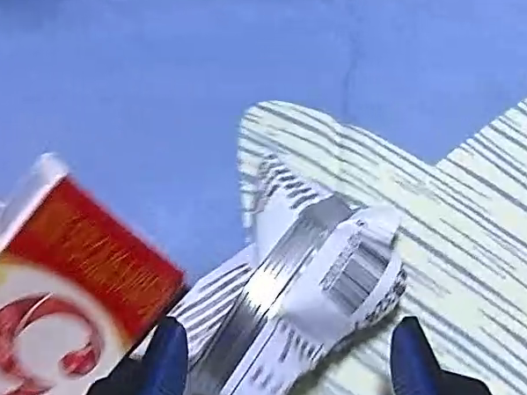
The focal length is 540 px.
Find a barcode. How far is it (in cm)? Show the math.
Pixel: (347, 283)
Edge pixels: (334, 304), (377, 240)
Size in the image = √((377 − 334)² + (304 − 240)²) = 77 px
True size ≈ 2.2 cm
Depth = focal length × true size ÷ size in the image = 540 × 2.2 ÷ 77 = 15.4 cm
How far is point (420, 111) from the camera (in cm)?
18.8
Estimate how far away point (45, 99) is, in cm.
23.4
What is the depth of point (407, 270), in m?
0.169
